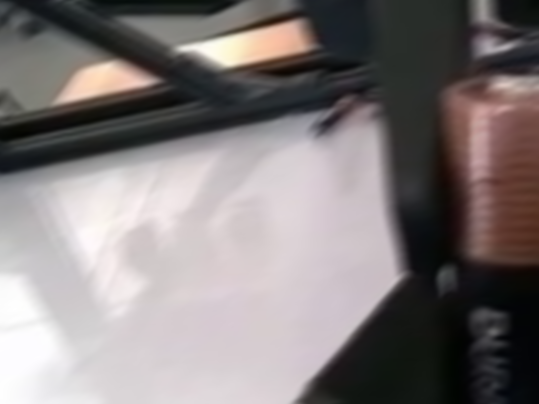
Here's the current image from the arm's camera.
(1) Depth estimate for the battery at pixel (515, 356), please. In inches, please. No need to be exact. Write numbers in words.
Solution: three inches
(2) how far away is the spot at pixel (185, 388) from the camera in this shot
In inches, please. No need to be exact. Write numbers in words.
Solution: nineteen inches
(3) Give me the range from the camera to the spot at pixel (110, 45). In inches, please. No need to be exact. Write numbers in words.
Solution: twenty-seven inches
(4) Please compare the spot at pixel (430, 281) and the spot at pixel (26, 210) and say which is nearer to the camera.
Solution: the spot at pixel (430, 281)
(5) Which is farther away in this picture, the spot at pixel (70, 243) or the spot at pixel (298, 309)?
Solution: the spot at pixel (70, 243)
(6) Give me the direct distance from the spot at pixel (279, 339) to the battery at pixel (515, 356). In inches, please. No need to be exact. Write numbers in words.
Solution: sixteen inches
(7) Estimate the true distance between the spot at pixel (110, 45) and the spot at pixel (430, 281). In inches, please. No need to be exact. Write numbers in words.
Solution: twenty-four inches
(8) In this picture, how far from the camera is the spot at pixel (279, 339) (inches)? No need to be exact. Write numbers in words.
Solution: nineteen inches
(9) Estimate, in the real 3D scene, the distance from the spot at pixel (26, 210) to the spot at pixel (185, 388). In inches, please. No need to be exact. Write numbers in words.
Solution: eleven inches
